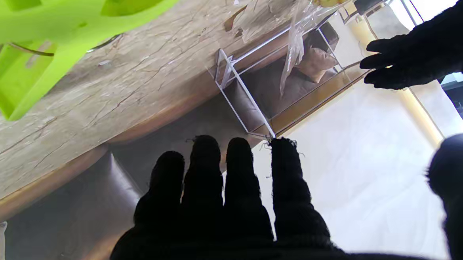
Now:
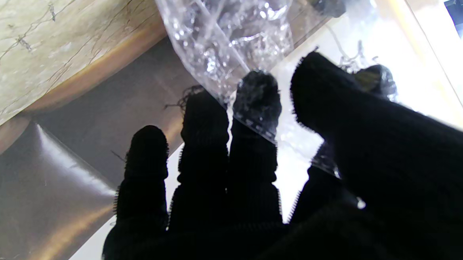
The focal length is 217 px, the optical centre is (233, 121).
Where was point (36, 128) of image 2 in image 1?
[110, 156]
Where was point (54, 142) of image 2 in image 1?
[119, 168]
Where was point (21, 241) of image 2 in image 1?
[79, 243]
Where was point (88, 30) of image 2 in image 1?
[168, 94]
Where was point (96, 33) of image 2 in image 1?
[170, 96]
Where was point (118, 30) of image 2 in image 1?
[181, 94]
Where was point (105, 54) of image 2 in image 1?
[167, 108]
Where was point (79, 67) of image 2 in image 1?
[149, 115]
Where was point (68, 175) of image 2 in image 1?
[123, 195]
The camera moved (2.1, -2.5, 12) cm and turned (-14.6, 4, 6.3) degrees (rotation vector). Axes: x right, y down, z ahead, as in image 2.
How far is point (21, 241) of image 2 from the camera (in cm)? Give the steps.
In image 1: (79, 243)
Lens distortion: too large to triangulate
Depth by eye ~ 33.3 cm
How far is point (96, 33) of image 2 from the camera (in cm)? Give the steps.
In image 1: (170, 96)
Lens distortion: small
Corrected for the turn = (170, 96) rotated by (14.6, -4, -6.3) degrees = (143, 45)
Shift in x = 143 - 96 = 47 px
Pixels from centre = 143 - 233 = -90 px
Depth = (focal length * move right - pixels from centre * move ahead) / shift = (217 * 2.1 - (-90) * 12) / 47 = (455.7 - (-1080)) / 47 = 1535.7 / 47 = 32.7 cm
